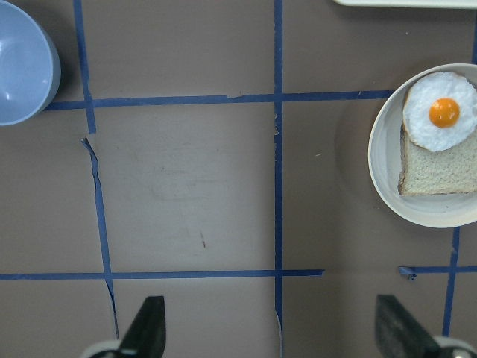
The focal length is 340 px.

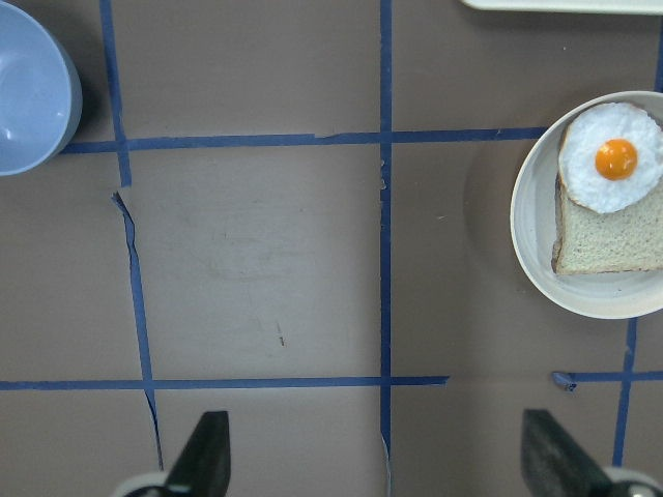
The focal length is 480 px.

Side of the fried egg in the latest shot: right.
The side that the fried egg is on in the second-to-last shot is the right.
